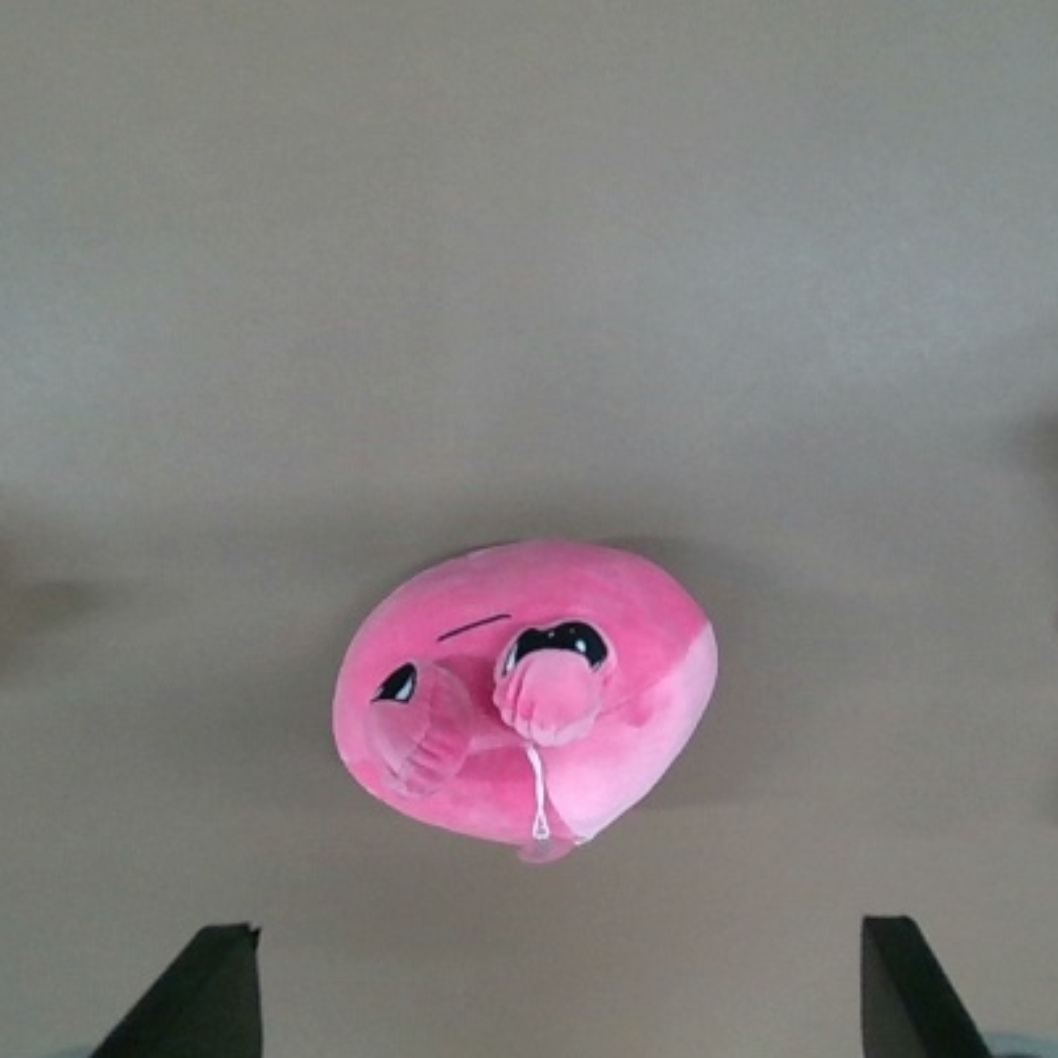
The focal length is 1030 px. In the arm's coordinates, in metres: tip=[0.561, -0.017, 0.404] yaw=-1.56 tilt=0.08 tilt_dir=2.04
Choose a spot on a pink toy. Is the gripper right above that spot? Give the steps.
Pink toy: pixel (526, 692)
Going straight down, the gripper lands at: (646, 590)
Error right in the picture ≈ -0.042 m
Error up in the picture ≈ -0.023 m
Picture right, in the arm's axes = (cos(yaw), sin(yaw)) = (cos(-1.56), sin(-1.56)) = (0.011, -1.000)
Picture up, in the arm's axes = (-sin(yaw), cos(yaw)) = (1.000, 0.011)
Move = error right × picture right + error up × picture up = -0.042 × (0.011, -1.000) + (-0.023) × (1.000, 0.011) = (-0.023, 0.042) m
New position = tip + move = (0.561, -0.017) + (-0.023, 0.042) = (0.538, 0.025) m
Distance to move = √((-0.023)² + 0.042²) = 0.048 m
Lined up (within 0.02 m)? 0.048 ≥ 0.02, so no
